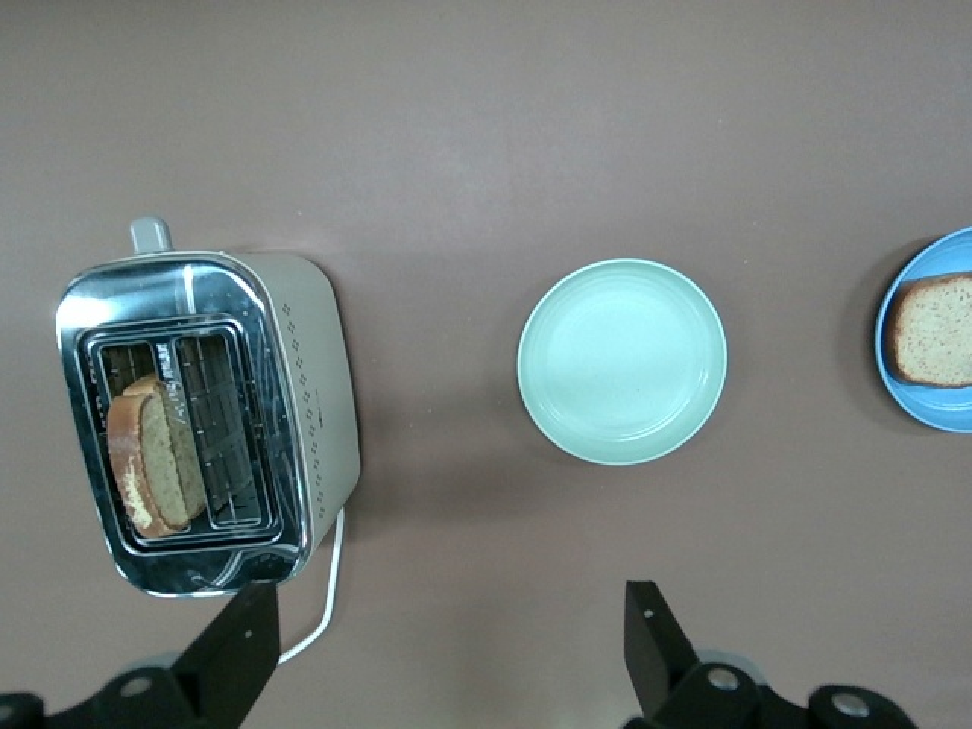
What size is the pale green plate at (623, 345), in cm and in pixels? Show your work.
Actual size ~ 19.9 cm
Edge pixels: (518, 361), (726, 361)
Size in the image = 726 - 518 = 208 px
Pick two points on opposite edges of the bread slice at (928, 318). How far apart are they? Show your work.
Actual size ~ 10.1 cm
Edge pixels: (928, 278), (928, 385)
Size in the image = 385 - 278 = 107 px
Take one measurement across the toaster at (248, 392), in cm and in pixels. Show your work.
Actual size ~ 21.5 cm
Edge pixels: (77, 428), (349, 372)
Size in the image = sqrt((349 - 77)**2 + (428 - 372)**2) = 278 px
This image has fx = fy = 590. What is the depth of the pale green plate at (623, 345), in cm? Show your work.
Depth = focal length * actual size / size in the image = 590 * 19.9 / 208 = 56.4 cm
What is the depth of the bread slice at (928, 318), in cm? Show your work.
Depth = focal length * actual size / size in the image = 590 * 10.1 / 107 = 55.7 cm
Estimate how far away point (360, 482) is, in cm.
60.5
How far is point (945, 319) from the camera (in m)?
0.546
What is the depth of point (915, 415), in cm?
56.2
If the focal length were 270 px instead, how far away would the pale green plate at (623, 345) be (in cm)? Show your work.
Depth = focal length * actual size / size in the image = 270 * 19.9 / 208 = 25.8 cm
